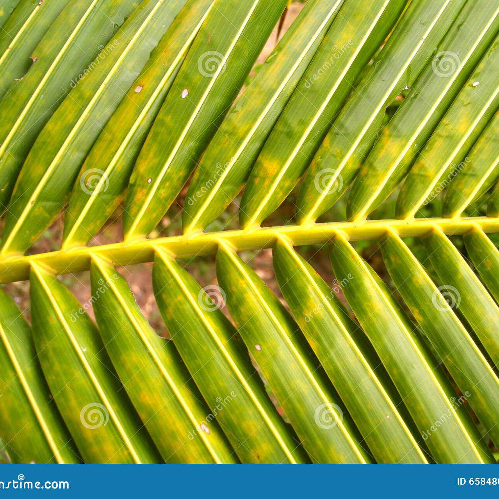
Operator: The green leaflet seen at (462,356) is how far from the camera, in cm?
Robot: The camera is 33.7 cm from the green leaflet seen at (462,356).
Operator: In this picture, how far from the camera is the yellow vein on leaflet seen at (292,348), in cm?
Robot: Depth: 32.8 cm.
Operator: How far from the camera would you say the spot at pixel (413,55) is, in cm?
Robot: It's about 35.1 cm away.
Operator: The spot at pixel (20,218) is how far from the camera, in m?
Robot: The depth is 0.337 m.
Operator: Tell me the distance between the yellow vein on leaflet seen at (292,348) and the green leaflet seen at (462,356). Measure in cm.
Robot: Somewhere around 10.0 cm.
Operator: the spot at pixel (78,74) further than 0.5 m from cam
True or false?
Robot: False
